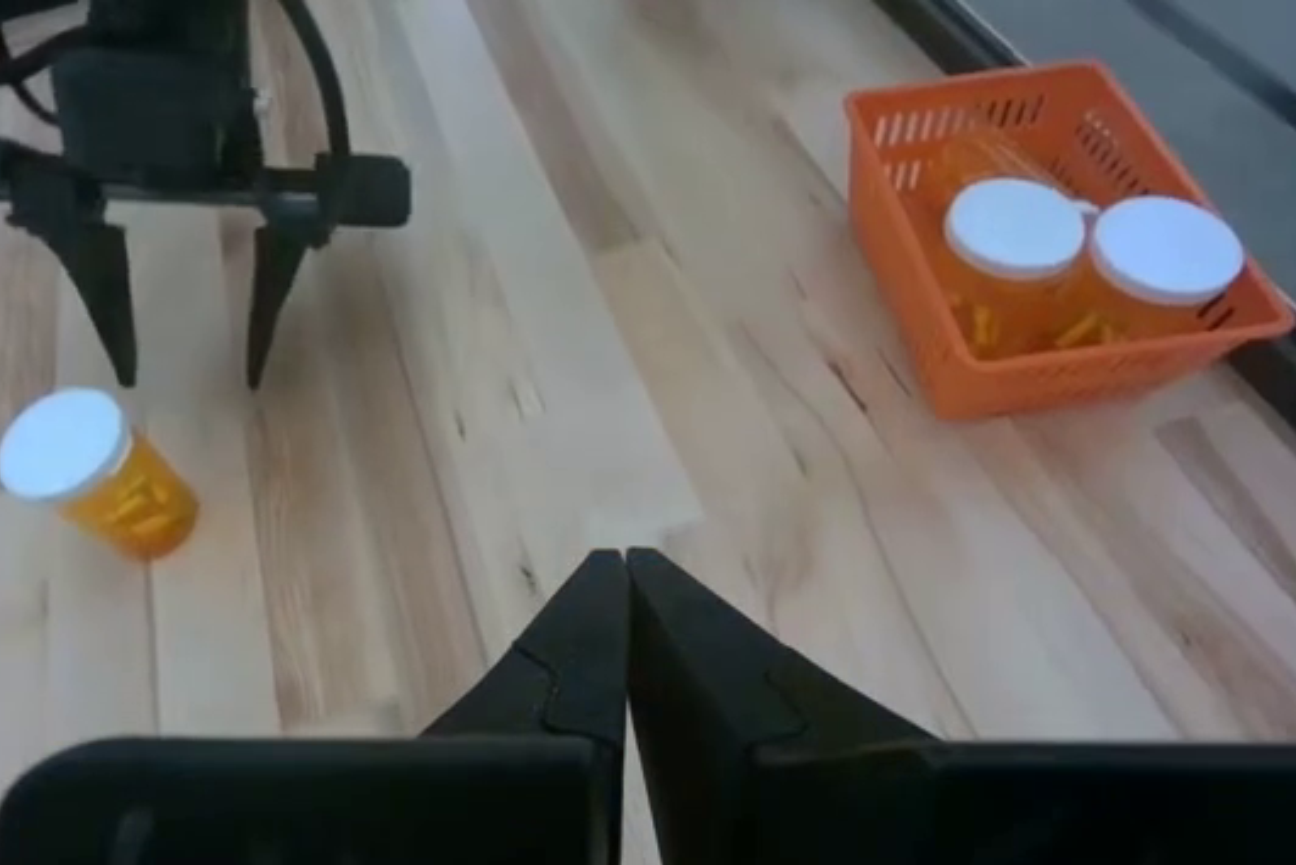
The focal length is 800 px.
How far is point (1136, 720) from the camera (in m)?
0.258
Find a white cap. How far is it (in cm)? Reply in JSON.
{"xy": [66, 439], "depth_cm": 27.7}
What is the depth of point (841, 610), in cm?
28.7
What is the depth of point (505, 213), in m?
0.406
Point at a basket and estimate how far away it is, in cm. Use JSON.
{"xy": [1063, 110], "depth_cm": 34.8}
